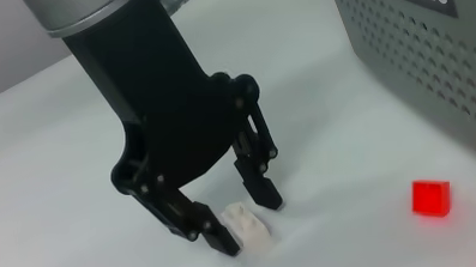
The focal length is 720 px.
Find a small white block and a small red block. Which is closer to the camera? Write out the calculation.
Small white block: pixel (243, 224), depth ~ 41.5 cm
Small red block: pixel (431, 194), depth ~ 36.1 cm
Compare the depths: 36.1 < 41.5
Closer to the camera: small red block
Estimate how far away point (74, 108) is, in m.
0.628
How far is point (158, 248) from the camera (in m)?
0.429
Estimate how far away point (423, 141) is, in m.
0.410
